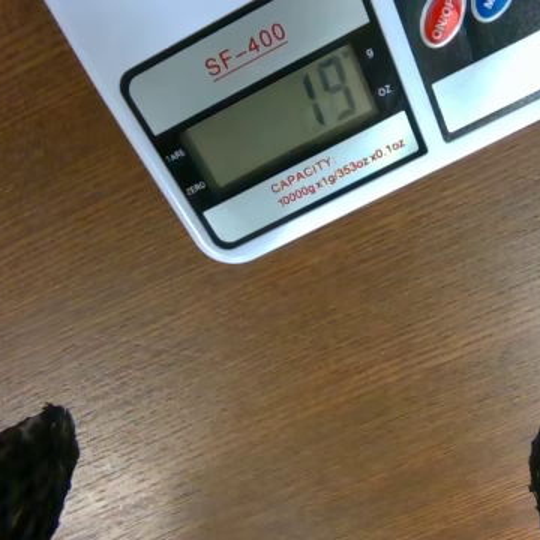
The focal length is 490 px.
vertical offset of the scale at (293,104) from the tool axis in the tool frame? Measure in mm. A rough figure will do. Say it as you would aloud.
up fifty-four millimetres
Determine the left-right offset of the scale at (293,104) from the fingertips. Measure in mm. A rough figure will do. Say it as you would aloud.
left five millimetres
What is the remaining forward travel for the fingers to reach the scale at (293,104)? Measure in mm. A rough figure will do. Say it as you would aloud.
sixty-nine millimetres
